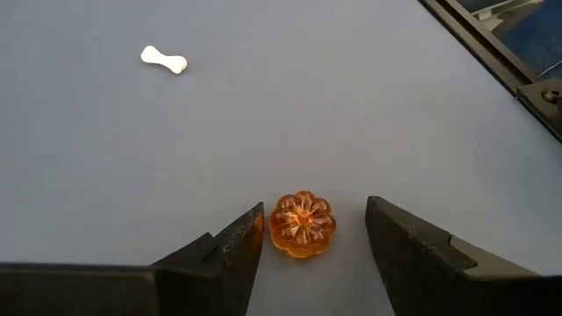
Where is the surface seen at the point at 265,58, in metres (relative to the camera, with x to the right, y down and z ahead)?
(-0.009, -0.054, 0.150)

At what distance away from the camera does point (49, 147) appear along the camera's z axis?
0.121 metres

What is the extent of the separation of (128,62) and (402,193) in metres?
0.148

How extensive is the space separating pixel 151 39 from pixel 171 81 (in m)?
0.037

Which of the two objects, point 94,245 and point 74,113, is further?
point 74,113

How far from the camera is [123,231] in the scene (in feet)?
0.339

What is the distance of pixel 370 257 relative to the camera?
0.329 feet

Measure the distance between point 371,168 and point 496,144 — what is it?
0.192ft

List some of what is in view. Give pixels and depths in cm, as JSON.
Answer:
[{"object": "orange pumpkin-shaped trinket", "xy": [303, 225], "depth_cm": 9.8}, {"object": "white bone trinket", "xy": [164, 60], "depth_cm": 14.5}]

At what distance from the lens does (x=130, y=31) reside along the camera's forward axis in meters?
0.161

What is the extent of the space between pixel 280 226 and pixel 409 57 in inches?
4.62

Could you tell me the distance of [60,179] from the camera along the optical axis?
11.4 centimetres

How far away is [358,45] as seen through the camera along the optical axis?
15.7cm

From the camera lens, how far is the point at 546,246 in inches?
3.98

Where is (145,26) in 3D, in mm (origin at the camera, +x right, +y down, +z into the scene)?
(-80, -78, 163)

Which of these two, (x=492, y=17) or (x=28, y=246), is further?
(x=492, y=17)

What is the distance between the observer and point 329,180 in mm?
114

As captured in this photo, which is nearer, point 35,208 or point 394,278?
point 394,278
